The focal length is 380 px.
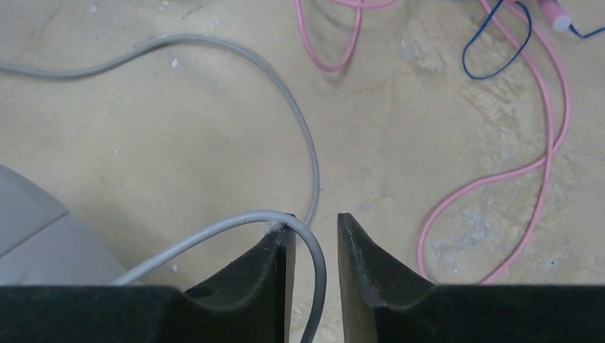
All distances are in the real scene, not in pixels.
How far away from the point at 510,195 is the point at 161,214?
29.3cm

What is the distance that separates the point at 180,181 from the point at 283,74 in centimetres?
12.0

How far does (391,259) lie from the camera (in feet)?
0.309

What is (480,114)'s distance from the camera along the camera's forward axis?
11.94 inches

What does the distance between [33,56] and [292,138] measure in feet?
0.684

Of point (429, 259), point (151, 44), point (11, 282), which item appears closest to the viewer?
point (11, 282)

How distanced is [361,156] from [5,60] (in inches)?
11.25

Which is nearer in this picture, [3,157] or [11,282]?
[11,282]

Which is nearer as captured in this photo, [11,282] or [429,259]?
[11,282]

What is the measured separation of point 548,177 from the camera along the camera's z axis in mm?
303

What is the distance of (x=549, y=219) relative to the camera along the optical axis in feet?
1.025

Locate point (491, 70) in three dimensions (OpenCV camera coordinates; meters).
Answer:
(0.153, -0.082, 0.299)

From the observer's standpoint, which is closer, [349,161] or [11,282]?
[11,282]

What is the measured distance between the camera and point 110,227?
12.34 inches

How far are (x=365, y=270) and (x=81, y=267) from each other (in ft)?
0.350

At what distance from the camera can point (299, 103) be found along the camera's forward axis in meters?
0.303

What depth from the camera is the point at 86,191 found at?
1.018 feet

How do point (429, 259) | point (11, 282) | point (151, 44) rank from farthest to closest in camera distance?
point (429, 259), point (151, 44), point (11, 282)

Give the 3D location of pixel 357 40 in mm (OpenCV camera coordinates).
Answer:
(44, -103, 298)

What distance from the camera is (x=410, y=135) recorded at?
30.5 cm

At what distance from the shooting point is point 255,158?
1.008ft

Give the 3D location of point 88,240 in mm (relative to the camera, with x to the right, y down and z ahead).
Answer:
(-80, 26, 144)

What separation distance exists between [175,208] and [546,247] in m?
0.319
